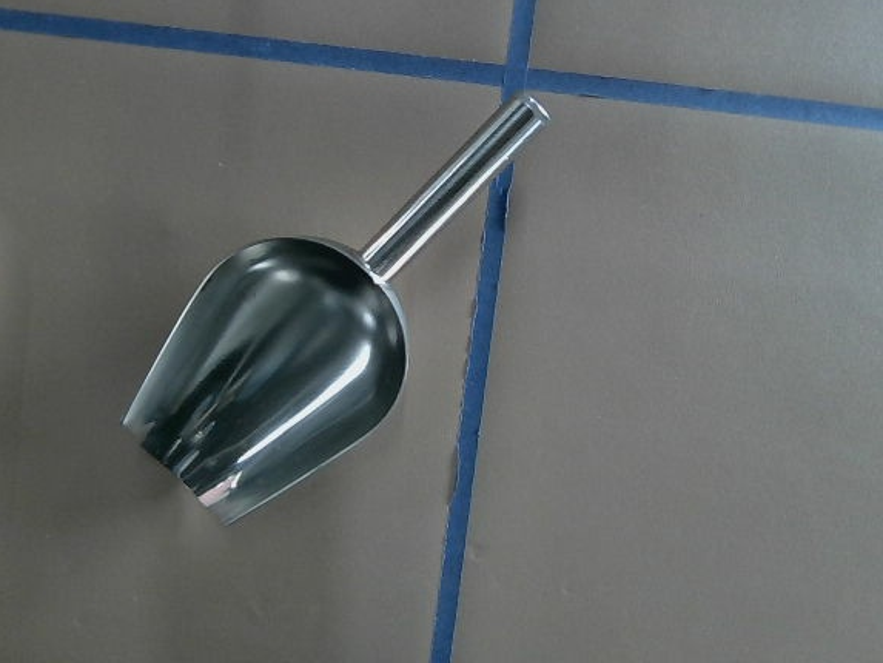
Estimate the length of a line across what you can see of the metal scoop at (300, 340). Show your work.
True span ≈ 23.5 cm
Edges: (172, 469), (538, 103)
Apparent span = √((538 - 172)² + (469 - 103)²) = 518 px
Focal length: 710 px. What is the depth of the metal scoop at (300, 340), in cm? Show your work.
Distance = focal length · true span / apparent span = 710 · 23.5 / 518 = 32.2 cm
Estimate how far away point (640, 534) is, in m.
0.352
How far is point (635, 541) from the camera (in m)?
0.353
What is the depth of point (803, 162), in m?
0.337
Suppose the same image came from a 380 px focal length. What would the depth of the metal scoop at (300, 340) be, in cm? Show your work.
Distance = focal length · true span / apparent span = 380 · 23.5 / 518 = 17.2 cm
